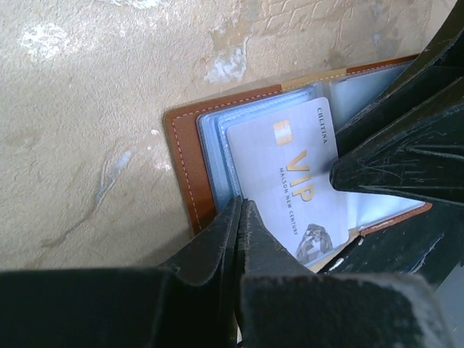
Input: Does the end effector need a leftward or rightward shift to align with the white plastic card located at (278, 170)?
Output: right
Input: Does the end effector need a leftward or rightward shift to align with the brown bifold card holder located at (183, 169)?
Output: left
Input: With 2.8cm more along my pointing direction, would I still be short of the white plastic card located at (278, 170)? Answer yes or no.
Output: no
